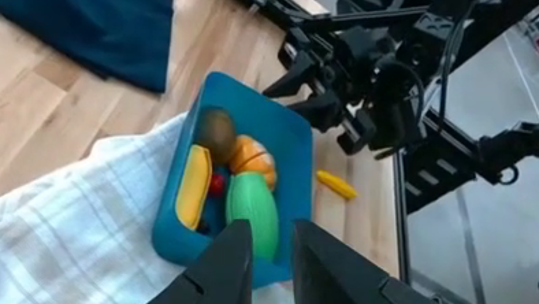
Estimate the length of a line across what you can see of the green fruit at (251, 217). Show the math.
Actual span ≈ 4.6 cm
Edge pixels: (226, 217), (277, 217)
Apparent span = 277 - 226 = 51 px
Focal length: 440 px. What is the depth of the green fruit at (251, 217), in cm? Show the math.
Depth = focal length · actual span / apparent span = 440 · 4.6 / 51 = 39.7 cm
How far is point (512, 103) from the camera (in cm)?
412.7
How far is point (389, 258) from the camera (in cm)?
57.7
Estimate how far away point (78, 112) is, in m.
0.427
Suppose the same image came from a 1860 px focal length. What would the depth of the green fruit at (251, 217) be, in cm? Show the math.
Depth = focal length · actual span / apparent span = 1860 · 4.6 / 51 = 167.8 cm
